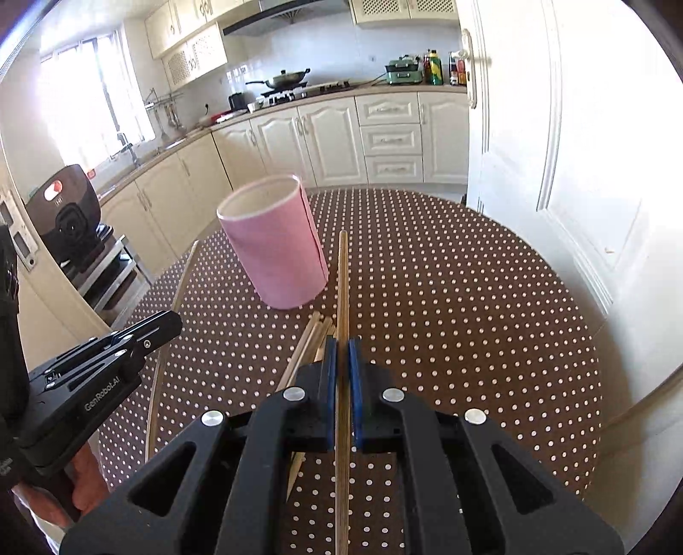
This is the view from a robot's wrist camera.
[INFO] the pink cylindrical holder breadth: 76 mm.
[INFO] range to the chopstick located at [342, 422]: 104 mm.
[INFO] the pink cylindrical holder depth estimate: 193 mm.
